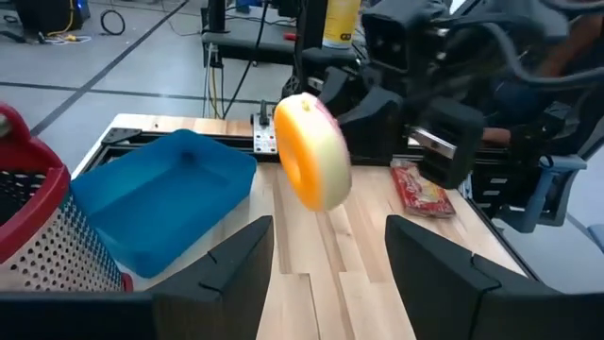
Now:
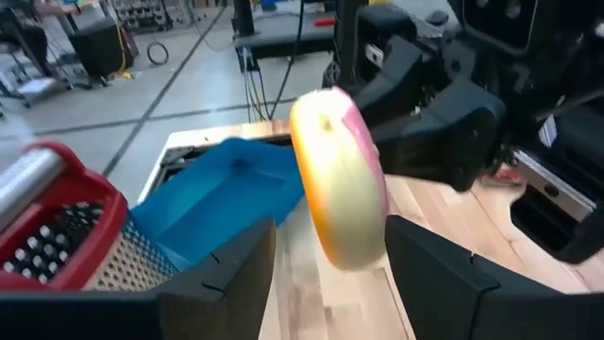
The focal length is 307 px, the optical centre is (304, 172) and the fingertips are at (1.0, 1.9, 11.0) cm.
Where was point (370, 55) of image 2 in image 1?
[311, 83]
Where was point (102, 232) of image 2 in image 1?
[41, 203]
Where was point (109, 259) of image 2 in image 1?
[43, 231]
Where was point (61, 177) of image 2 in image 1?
[3, 140]
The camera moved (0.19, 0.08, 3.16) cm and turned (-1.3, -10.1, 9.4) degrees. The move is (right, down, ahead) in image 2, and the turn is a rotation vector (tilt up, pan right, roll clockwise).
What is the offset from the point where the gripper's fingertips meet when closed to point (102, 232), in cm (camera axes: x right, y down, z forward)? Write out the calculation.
In image 1: (41, 203)
Lens distortion: small
Corrected for the turn = (41, 203) rotated by (1.3, 10.1, -9.4) degrees = (130, 226)
Parallax in x = 130 − 102 = 28 px
Pixels from centre = 130 − 304 = -174 px
Depth = (focal length × move right − pixels from centre × move ahead) ÷ parallax = (307 × 0.19 − (-174) × 3.16) ÷ 28 = (58.33 − (-549.84)) ÷ 28 = 608.17 ÷ 28 = 21.7 cm
Right of the camera ≈ -14.5 cm
Down from the camera ≈ 4.3 cm
Offset = (right, down, depth) − fingertips = (-14.5, 4.3, 21.7) − (1.0, 1.9, 11.0) = (-15.5, 2.4, 10.7) cm
Between the fingers? no
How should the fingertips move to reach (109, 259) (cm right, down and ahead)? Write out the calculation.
In image 1: (43, 231)
Lens distortion: small
Corrected for the turn = (43, 231) rotated by (1.3, 10.1, -9.4) degrees = (136, 250)
Parallax in x = 136 − 109 = 27 px
Pixels from centre = 136 − 304 = -168 px
Depth = (focal length × move right − pixels from centre × move ahead) ÷ parallax = (307 × 0.19 − (-168) × 3.16) ÷ 27 = (58.33 − (-530.88)) ÷ 27 = 589.21 ÷ 27 = 21.8 cm
Right of the camera ≈ -14.1 cm
Down from the camera ≈ 6.2 cm
Offset = (right, down, depth) − fingertips = (-14.1, 6.2, 21.8) − (1.0, 1.9, 11.0) = (-15.1, 4.3, 10.8) cm
Between the fingers? no
